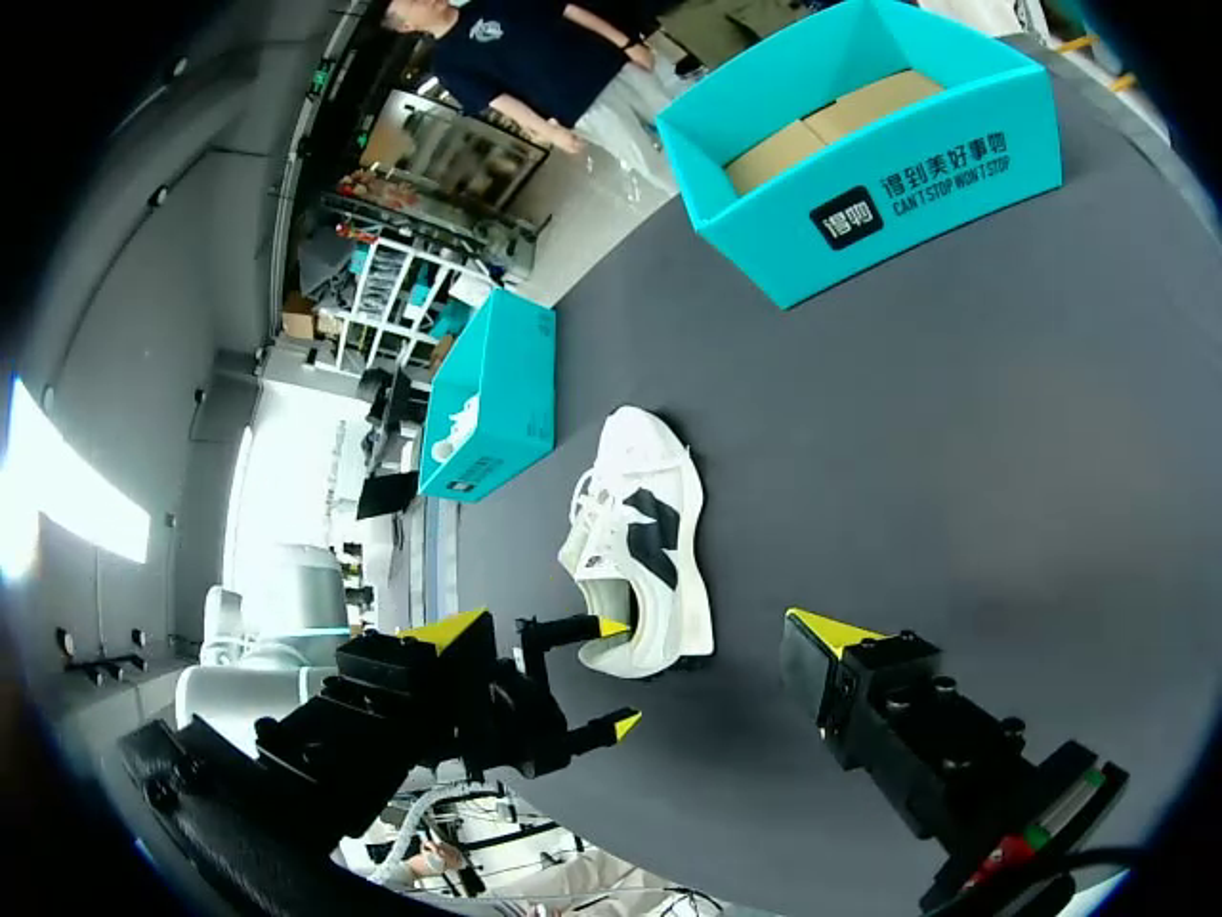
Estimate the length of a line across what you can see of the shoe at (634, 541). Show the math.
Physical size ~ 13.3 cm
Endpoints: (561, 548), (694, 537)
Size in pixels = sqrt((694 - 561)**2 + (548 - 537)**2) = 133 px
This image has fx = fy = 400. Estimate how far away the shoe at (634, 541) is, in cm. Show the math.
Distance = focal length * physical size / size in pixels = 400 * 13.3 / 133 = 40.0 cm
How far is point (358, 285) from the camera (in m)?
2.699
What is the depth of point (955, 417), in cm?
23.6
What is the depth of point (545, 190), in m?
3.463
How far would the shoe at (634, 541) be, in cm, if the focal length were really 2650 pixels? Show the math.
Distance = focal length * physical size / size in pixels = 2650 * 13.3 / 133 = 265.0 cm
